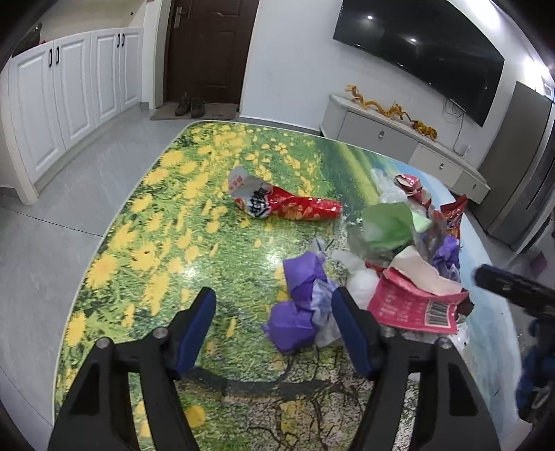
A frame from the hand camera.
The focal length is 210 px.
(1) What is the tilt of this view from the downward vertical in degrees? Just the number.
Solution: 44
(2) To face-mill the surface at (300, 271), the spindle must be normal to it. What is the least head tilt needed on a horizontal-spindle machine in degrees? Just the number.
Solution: 52
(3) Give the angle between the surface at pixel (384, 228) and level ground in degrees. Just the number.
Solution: 64
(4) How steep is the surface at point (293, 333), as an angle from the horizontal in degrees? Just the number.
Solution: 51
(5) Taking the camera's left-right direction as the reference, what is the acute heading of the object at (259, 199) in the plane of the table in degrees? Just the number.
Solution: 4
